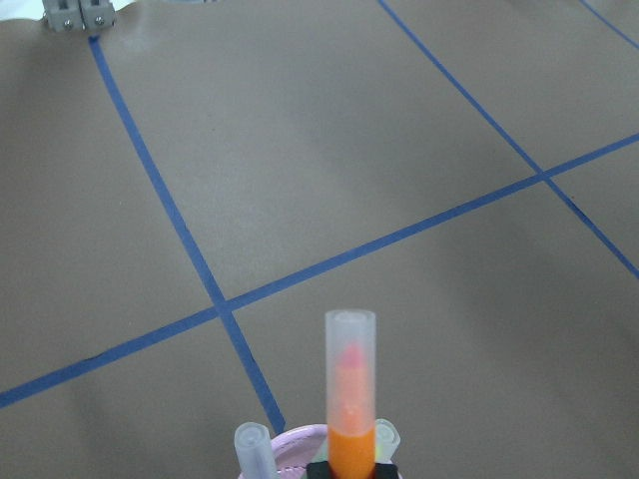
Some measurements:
> please estimate depth for the surface at (135, 23)
54.3 centimeters
> Please tell me whether the surface at (53, 269) or the surface at (406, 268) is farther from the camera.
The surface at (406, 268)
> From this vantage point, how far off is the surface at (47, 204)?
39.2 centimeters
> So how far away from us is the surface at (48, 194) in this picture?
39.7 centimeters
> From where the camera stands, is the surface at (466, 160) or the surface at (16, 256) closer?
The surface at (16, 256)
> how far is the surface at (135, 23) from the surface at (16, 256) in real life
32.5 centimeters
> What is the direct line distance between the surface at (406, 268) and the surface at (48, 194)?
32.2 centimeters
